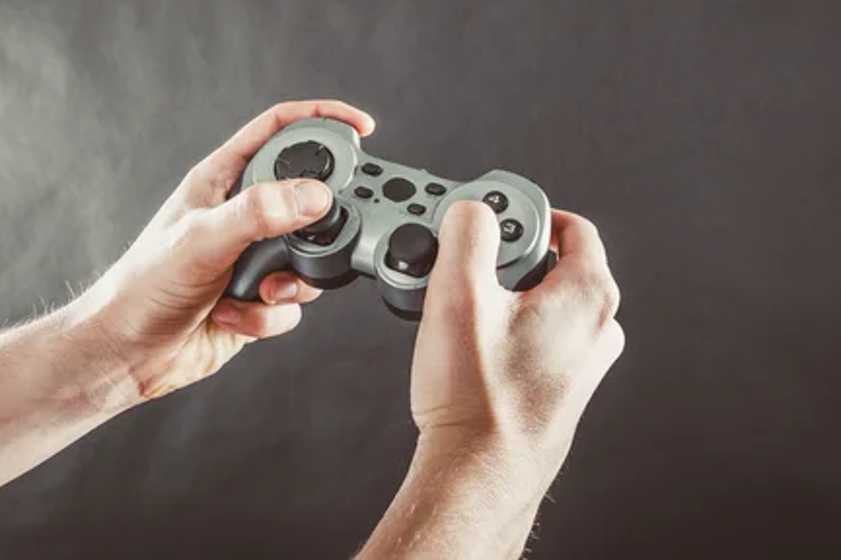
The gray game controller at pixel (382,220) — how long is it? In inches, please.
about 5.7 inches

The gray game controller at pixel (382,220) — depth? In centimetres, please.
about 81.9 centimetres

